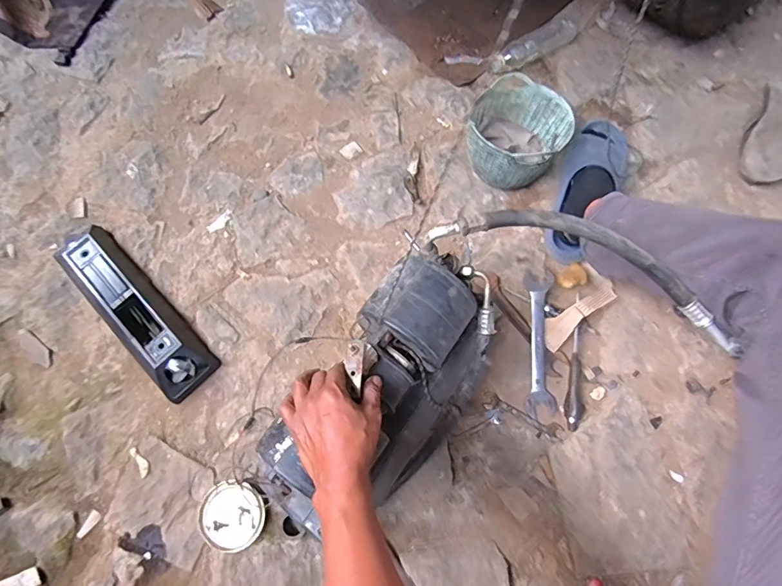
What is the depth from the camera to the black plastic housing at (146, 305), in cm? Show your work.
Opposite edges: (76, 238), (199, 385)
True size parallel to the image plane ≈ 35.1 cm
Apparent size = √((199 - 76)² + (385 - 238)²) = 192 px
Focal length ≈ 470 px
Distance from the camera = focal length × true size / apparent size = 470 × 35.1 / 192 = 85.9 cm
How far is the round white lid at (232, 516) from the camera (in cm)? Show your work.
Opposite edges: (232, 479), (232, 553)
True size parallel to the image plane ≈ 12.1 cm
Apparent size = 553 - 479 = 74 px
Distance from the camera = focal length × true size / apparent size = 470 × 12.1 / 74 = 76.9 cm
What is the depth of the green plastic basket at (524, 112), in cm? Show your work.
Opposite edges: (550, 88), (480, 178)
True size parallel to the image plane ≈ 22.3 cm
Apparent size = √((550 - 480)² + (178 - 88)²) = 114 px
Distance from the camera = focal length × true size / apparent size = 470 × 22.3 / 114 = 91.9 cm
